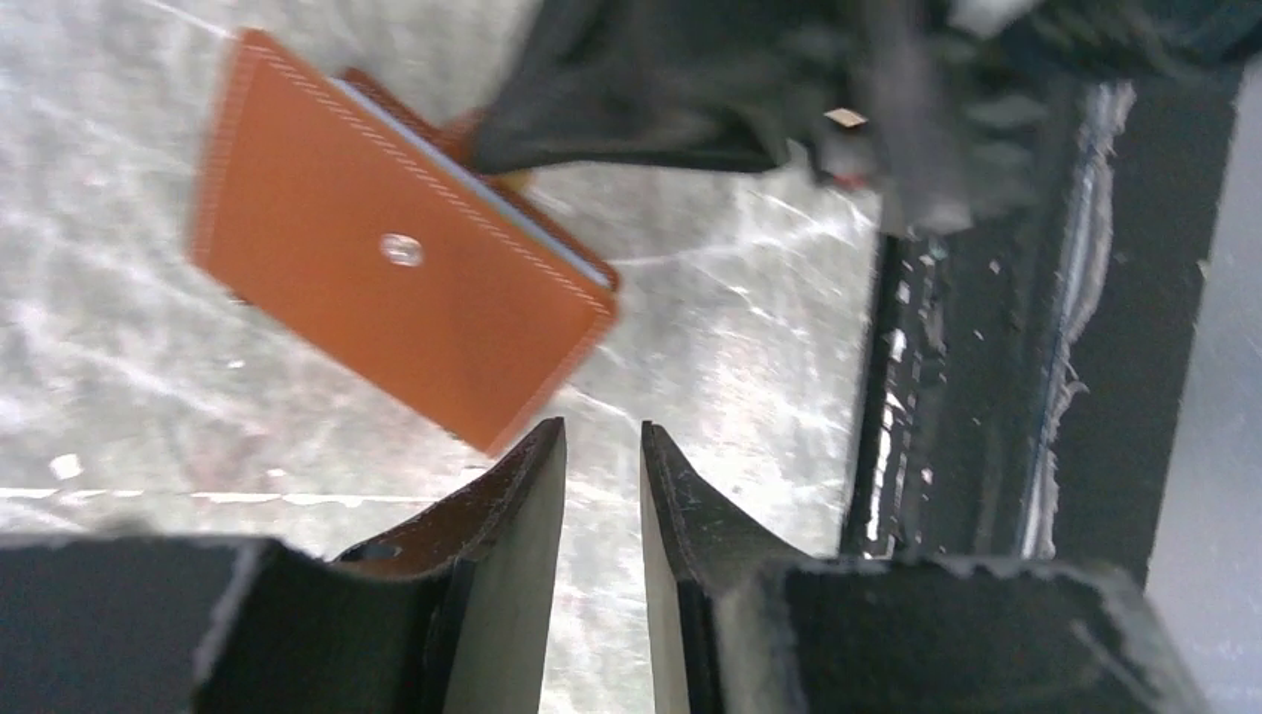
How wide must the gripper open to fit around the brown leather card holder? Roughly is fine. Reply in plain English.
About 10 cm across.
